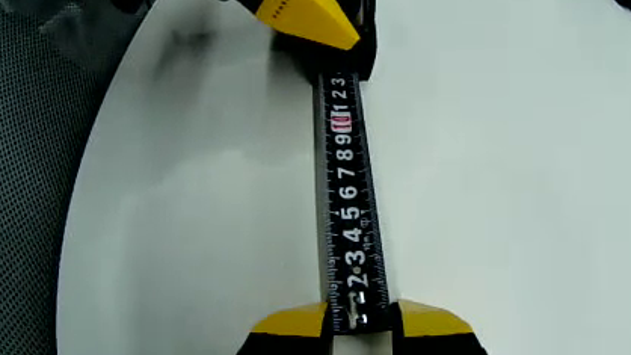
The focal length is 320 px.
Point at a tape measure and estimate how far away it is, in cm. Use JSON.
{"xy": [358, 295], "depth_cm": 11.4}
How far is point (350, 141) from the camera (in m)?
0.156
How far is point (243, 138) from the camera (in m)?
0.173
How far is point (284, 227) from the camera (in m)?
0.146
